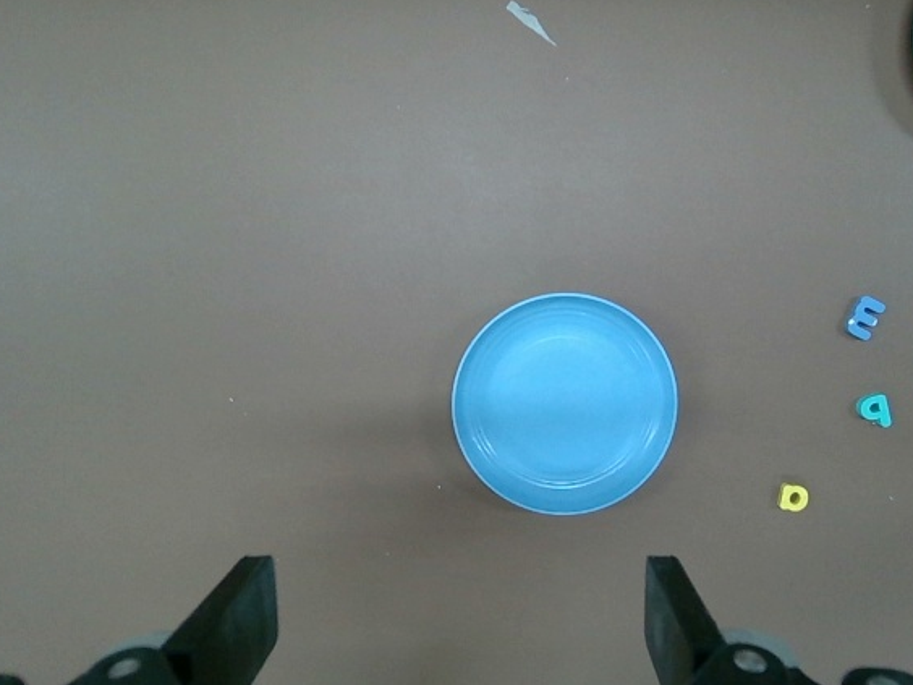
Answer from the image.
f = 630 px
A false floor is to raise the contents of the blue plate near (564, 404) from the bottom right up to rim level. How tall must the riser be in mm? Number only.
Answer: 18
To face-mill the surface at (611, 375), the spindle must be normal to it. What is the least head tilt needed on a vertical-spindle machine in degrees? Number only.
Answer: 3
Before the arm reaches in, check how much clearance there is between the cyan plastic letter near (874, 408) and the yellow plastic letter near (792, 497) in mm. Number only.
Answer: 83
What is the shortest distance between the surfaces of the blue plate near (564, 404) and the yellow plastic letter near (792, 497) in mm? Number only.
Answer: 121
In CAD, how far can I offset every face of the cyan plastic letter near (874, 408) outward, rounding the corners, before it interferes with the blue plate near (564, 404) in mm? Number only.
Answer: 173
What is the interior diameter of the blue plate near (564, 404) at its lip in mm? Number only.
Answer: 185
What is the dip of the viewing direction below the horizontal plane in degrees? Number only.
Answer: 83
